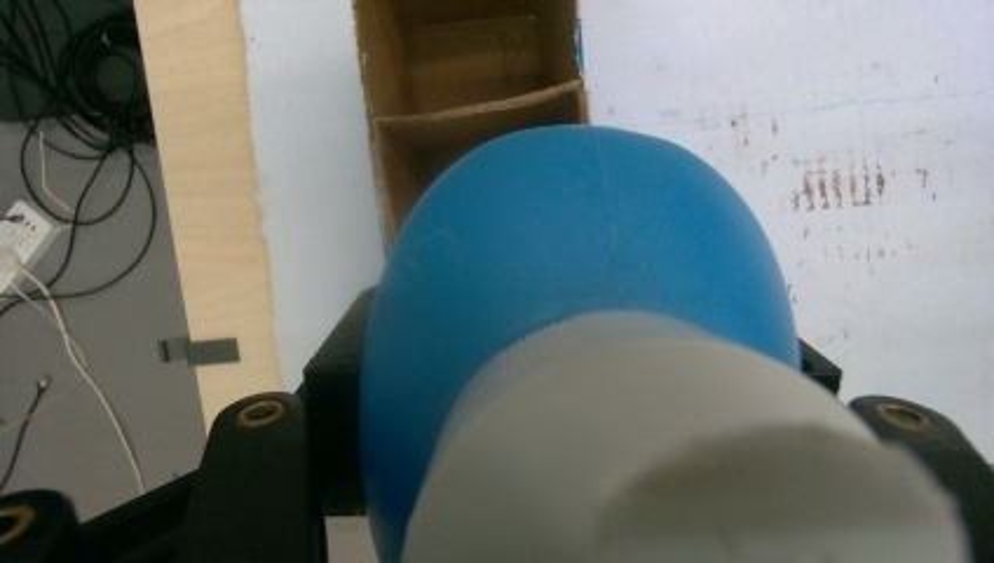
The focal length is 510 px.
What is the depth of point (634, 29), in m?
0.385
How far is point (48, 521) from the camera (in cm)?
6.5
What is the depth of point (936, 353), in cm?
41.0
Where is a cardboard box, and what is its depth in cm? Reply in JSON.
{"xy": [467, 64], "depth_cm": 38.5}
